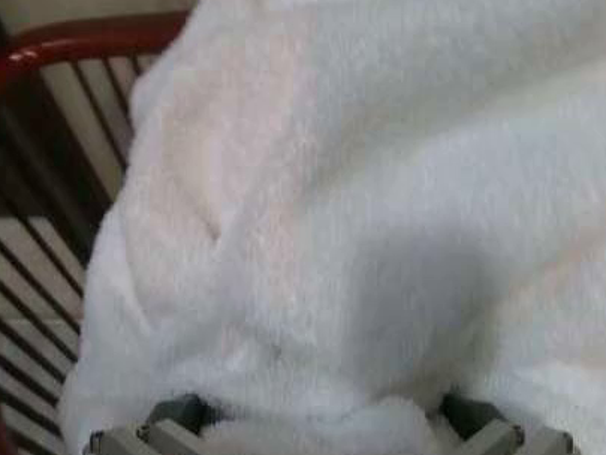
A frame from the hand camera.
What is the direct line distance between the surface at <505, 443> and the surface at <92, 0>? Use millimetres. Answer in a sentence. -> Going straight from the surface at <505, 443> to the surface at <92, 0> covers 282 mm.
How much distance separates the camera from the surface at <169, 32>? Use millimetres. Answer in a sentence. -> Relative to the camera, the surface at <169, 32> sits at a depth of 245 mm.
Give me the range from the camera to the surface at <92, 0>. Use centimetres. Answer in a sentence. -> From the viewpoint of this photo, the surface at <92, 0> is 28.9 cm away.
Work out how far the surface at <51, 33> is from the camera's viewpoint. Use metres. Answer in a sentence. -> From where the picture was taken, the surface at <51, 33> is about 0.249 m away.
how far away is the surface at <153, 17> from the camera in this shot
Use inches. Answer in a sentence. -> The surface at <153, 17> has a depth from the camera of 9.8 in.
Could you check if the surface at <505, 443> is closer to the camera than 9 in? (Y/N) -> Y
